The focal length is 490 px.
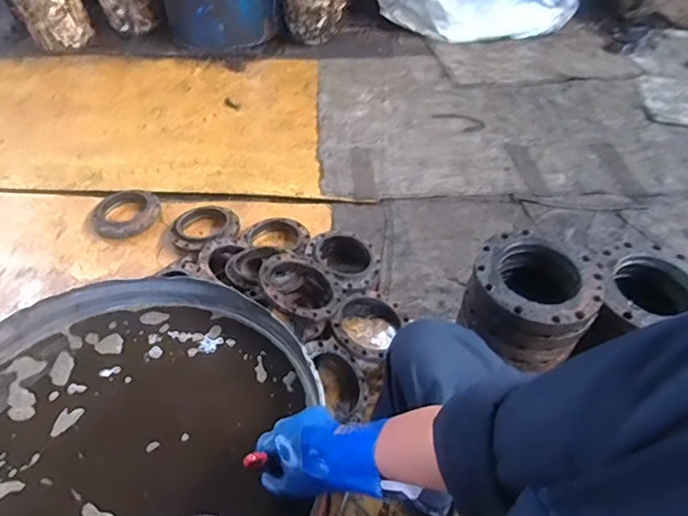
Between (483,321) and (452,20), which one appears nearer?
(483,321)

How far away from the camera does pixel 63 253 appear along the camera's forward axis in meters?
1.385

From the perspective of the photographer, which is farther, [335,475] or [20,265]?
[20,265]

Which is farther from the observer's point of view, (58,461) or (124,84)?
(124,84)

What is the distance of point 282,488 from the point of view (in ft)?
1.909

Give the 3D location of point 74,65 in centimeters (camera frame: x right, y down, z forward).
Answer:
(-115.3, -82.5, 211.2)

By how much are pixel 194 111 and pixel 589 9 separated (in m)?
1.774

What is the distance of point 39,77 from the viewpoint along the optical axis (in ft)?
6.787

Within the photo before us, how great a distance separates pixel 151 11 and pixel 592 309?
2266 millimetres

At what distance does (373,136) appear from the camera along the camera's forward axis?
169.2cm

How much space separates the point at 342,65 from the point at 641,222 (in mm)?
1295

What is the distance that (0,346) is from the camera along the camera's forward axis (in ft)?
2.490

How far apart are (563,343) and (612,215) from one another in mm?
797

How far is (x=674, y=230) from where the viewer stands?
4.396 feet

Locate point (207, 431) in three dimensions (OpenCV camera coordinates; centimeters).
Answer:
(-19.1, 24.3, 69.2)

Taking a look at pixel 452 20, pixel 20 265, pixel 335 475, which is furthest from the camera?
pixel 452 20

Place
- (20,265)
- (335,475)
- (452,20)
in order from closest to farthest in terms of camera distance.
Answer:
1. (335,475)
2. (20,265)
3. (452,20)

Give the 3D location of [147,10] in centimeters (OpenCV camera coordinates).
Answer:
(-88.3, -111.4, 222.2)

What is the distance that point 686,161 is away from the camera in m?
1.493

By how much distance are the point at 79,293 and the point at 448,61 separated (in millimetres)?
1727

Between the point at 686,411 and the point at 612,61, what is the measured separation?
2077 millimetres

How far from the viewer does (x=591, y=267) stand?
0.793 m

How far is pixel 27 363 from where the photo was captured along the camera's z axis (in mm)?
778
